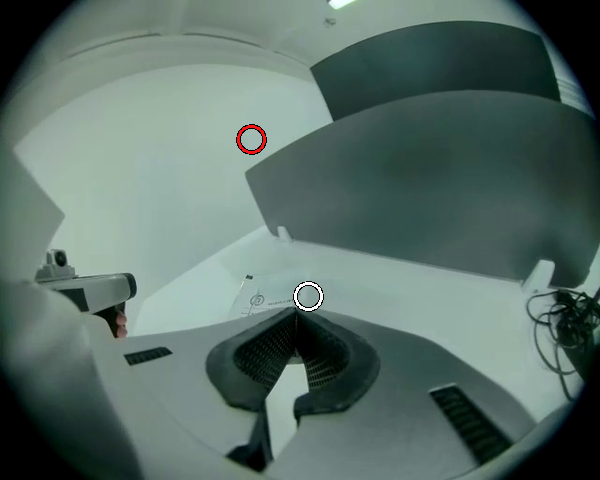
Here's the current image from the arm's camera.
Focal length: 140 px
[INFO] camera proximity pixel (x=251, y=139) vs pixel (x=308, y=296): pixel (x=308, y=296)
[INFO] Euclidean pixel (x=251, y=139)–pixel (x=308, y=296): 98 cm
